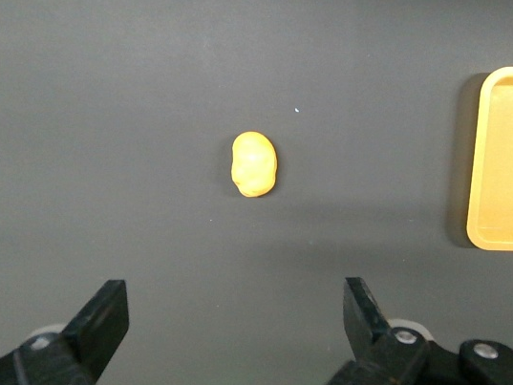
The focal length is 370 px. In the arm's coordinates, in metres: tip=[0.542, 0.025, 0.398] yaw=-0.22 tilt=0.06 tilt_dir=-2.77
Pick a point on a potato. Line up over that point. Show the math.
Potato: at (254, 164)
Spot straight below the gripper: (265, 176)
Gap right in the picture ≈ -0.014 m
Gap up in the picture ≈ 0.017 m
Picture right, in the arm's axes = (cos(yaw), sin(yaw)) = (cos(-0.22), sin(-0.22)) = (0.976, -0.218)
Picture up, in the arm's axes = (-sin(yaw), cos(yaw)) = (0.218, 0.976)
Move = gap right × picture right + gap up × picture up = -0.014 × (0.976, -0.218) + 0.017 × (0.218, 0.976) = (-0.010, 0.020) m
New position = tip + move = (0.542, 0.025) + (-0.010, 0.020) = (0.532, 0.045) m
Distance to move = √((-0.010)² + 0.020²) = 0.022 m
Lined up before the move (within 0.02 m)? 0.022 ≥ 0.02, so no
